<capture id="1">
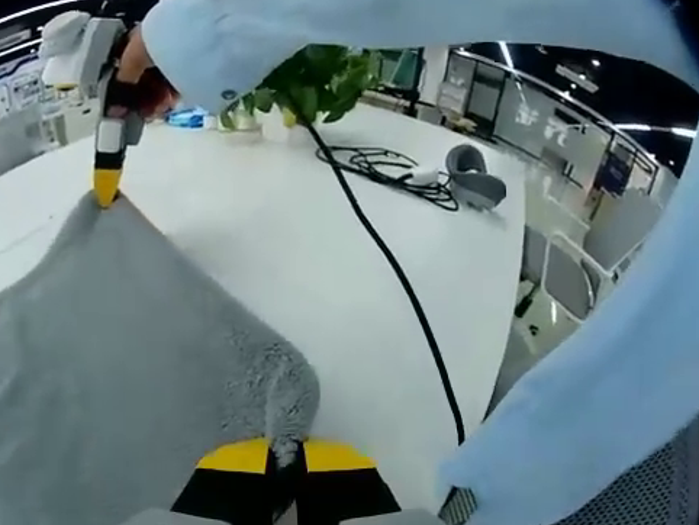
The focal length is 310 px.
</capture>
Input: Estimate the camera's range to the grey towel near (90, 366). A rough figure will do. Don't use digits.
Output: Fourteen centimetres
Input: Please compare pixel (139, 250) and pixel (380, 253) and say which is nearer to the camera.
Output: Pixel (139, 250)
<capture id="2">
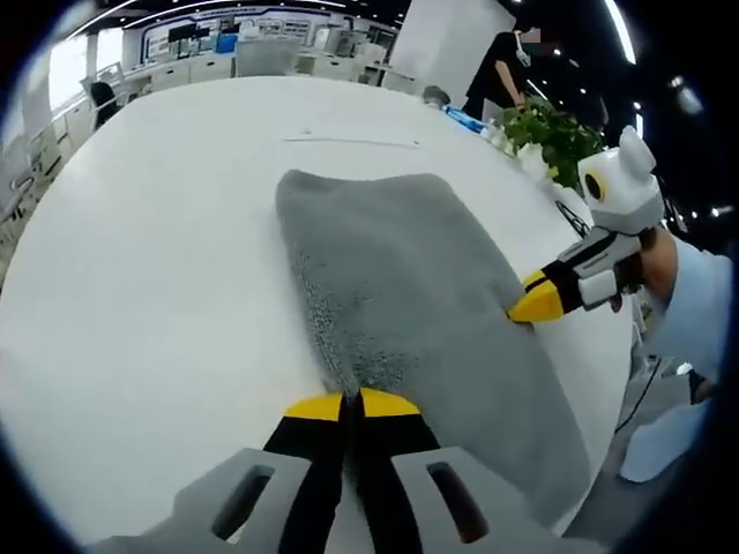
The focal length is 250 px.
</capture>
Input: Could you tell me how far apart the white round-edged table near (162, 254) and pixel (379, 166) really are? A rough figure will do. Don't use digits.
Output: Twenty-six centimetres
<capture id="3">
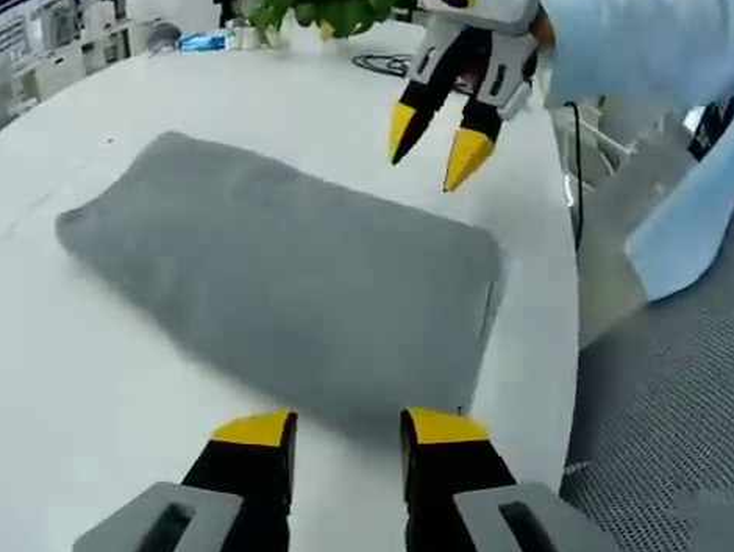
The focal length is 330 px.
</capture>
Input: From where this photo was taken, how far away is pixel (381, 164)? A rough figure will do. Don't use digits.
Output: Thirty-four centimetres
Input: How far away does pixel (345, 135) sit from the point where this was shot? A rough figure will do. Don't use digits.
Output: Thirty-eight centimetres
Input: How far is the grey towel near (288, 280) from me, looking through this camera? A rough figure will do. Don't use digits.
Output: Twenty-three centimetres
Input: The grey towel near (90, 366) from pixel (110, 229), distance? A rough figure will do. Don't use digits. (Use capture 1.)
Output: Eleven centimetres
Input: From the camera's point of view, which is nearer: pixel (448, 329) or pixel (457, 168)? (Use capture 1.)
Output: Pixel (448, 329)
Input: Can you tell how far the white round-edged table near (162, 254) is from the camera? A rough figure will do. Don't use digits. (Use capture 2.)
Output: Fourteen centimetres
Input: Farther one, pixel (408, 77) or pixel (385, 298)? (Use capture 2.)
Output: Pixel (408, 77)
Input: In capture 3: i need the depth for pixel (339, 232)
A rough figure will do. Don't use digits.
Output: Twenty-seven centimetres
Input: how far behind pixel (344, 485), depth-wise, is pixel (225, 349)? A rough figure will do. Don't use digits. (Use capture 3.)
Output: Four centimetres
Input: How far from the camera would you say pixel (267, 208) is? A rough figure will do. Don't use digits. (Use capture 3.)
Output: Twenty-seven centimetres
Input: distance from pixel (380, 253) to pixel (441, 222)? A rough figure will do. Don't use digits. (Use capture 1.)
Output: Seventeen centimetres
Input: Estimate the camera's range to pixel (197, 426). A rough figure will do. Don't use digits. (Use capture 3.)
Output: Sixteen centimetres
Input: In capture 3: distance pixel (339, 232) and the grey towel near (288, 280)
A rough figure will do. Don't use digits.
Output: Six centimetres
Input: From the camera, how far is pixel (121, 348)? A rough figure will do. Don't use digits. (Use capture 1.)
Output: Fifteen centimetres
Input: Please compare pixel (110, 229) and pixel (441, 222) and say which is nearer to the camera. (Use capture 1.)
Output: Pixel (110, 229)
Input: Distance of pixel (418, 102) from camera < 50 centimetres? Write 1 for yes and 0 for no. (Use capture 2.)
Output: 0
